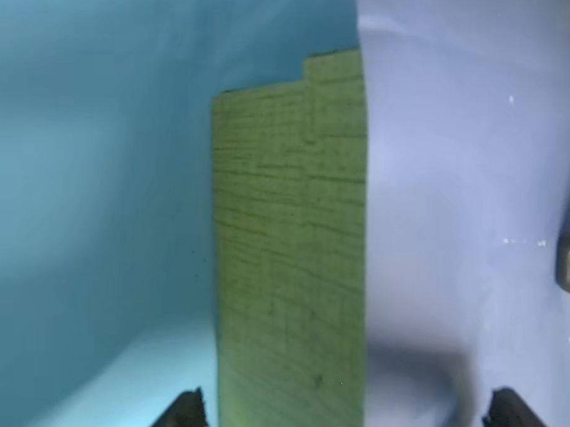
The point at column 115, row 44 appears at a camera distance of 11.2 cm.
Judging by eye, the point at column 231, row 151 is 12.1 cm from the camera.
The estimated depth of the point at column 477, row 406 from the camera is 10.1 cm.
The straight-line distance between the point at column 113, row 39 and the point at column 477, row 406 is 12.4 cm.
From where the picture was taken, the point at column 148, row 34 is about 11.6 cm away.
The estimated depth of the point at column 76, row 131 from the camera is 11.1 cm.
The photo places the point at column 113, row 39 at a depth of 11.1 cm.
